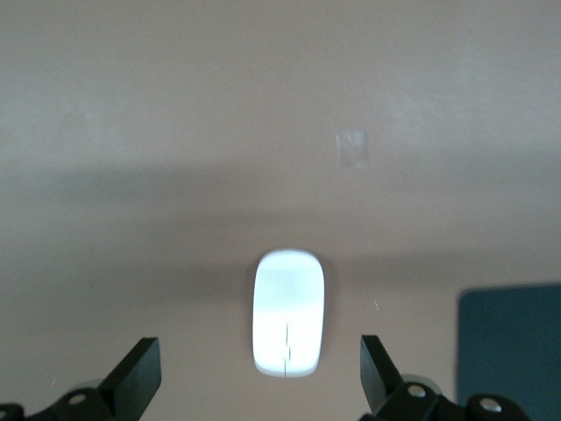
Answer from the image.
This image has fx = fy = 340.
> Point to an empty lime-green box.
I can't spot any empty lime-green box.
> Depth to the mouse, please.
11.5 inches
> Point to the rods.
I can't see the rods here.
